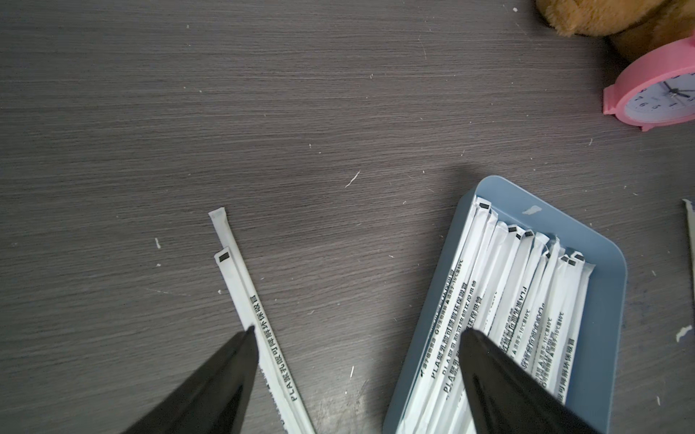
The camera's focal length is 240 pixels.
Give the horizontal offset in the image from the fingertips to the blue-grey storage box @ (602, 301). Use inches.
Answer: right by 10.4 in
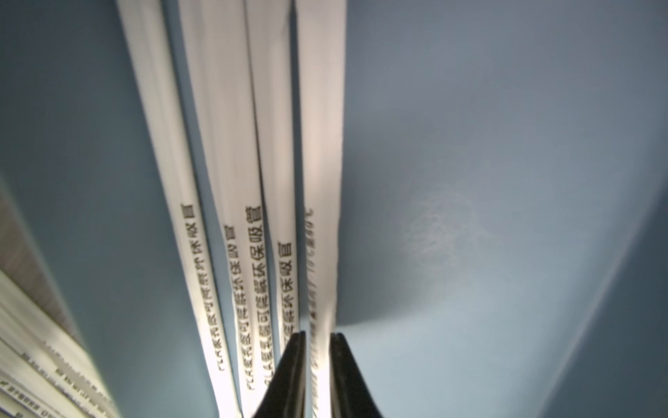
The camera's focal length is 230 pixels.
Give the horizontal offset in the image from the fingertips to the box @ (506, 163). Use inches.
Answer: right by 2.1 in
